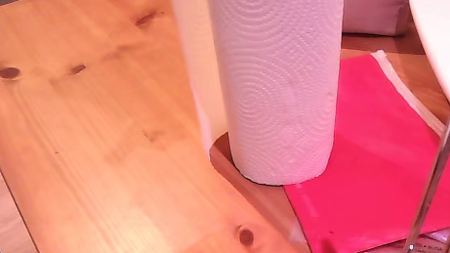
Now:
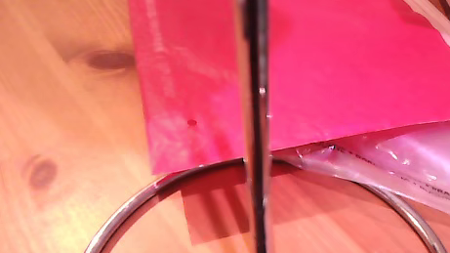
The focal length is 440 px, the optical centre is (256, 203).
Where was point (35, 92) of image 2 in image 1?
[224, 186]
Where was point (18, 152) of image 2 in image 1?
[227, 224]
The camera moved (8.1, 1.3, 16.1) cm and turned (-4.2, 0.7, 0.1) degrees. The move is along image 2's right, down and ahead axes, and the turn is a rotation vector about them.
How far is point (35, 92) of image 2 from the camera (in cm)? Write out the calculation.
In image 1: (224, 186)
Lens distortion: small
Without the rotation = (224, 186) rotated by (4.2, -0.7, -0.1) degrees = (218, 154)
Parallax in x = 218 − 35 = 183 px
Pixels from centre = 218 − 256 = -38 px
Depth = (focal length × move right − pixels from centre × move ahead) / parallax = (440 × 8.1 − (-38) × 16.1) / 183 = (3564 − (-611.8)) / 183 = 4175.8 / 183 = 22.8 cm
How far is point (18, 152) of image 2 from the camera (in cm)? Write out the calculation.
In image 1: (227, 224)
Lens distortion: small
Without the rotation = (227, 224) rotated by (4.2, -0.7, -0.1) degrees = (222, 192)
Parallax in x = 222 − 18 = 204 px
Pixels from centre = 222 − 256 = -34 px
Depth = (focal length × move right − pixels from centre × move ahead) / parallax = (440 × 8.1 − (-34) × 16.1) / 204 = (3564 − (-547.4)) / 204 = 4111.4 / 204 = 20.2 cm
